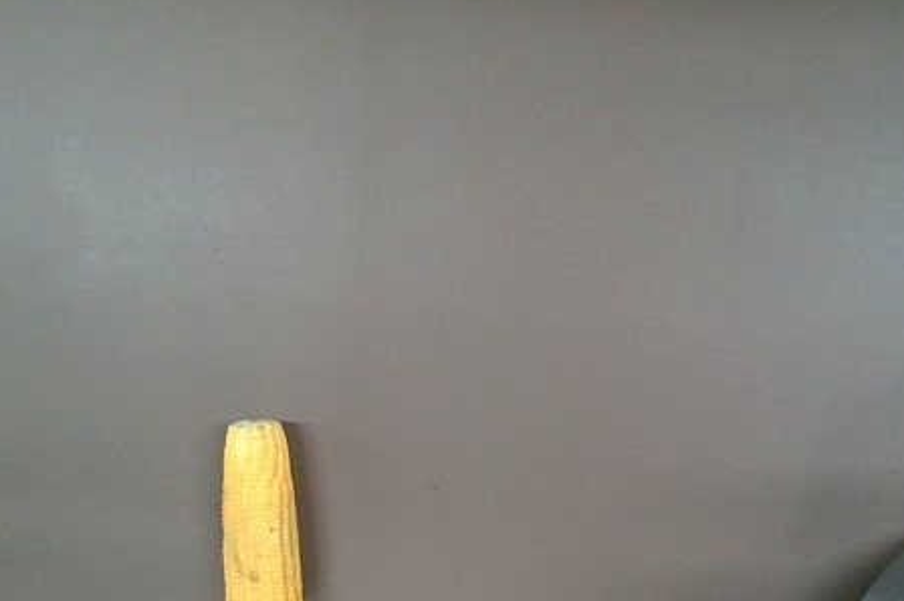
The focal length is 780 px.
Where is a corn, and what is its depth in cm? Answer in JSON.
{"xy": [261, 515], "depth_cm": 51.6}
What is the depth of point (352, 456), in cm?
55.2
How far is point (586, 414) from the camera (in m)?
0.544
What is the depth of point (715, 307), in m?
0.533
